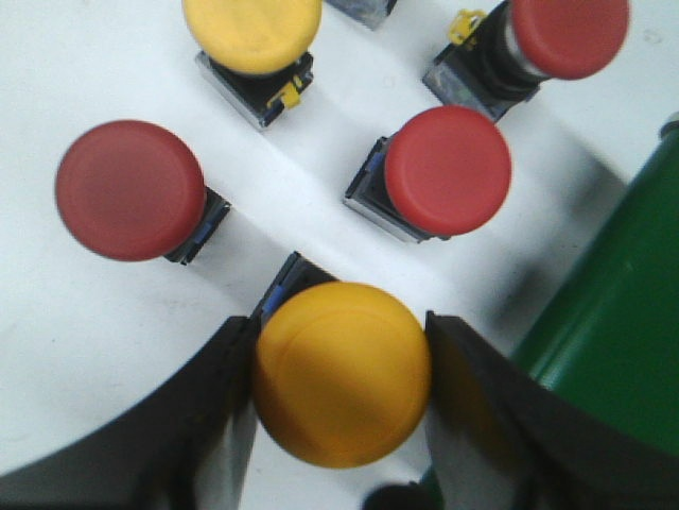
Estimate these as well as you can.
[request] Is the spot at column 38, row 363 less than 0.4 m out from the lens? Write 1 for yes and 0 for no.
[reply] 1
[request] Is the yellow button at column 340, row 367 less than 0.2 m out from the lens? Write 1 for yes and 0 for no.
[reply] 1
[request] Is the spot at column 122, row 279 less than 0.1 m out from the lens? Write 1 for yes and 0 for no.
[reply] 0
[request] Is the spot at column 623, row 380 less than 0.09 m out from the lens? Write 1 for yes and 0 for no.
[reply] 0
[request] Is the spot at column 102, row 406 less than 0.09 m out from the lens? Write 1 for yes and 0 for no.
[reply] 0
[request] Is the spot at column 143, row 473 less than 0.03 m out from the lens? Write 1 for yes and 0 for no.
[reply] 0
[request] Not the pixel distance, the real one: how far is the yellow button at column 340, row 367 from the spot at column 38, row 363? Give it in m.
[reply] 0.154 m.
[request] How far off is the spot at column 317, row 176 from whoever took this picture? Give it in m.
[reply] 0.222 m.
